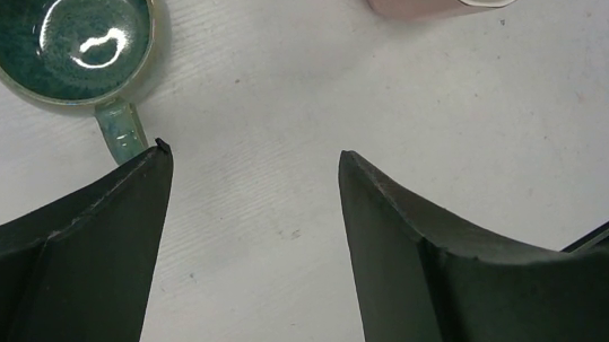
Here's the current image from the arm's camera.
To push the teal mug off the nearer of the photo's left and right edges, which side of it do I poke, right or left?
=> right
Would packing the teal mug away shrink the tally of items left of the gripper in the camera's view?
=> yes
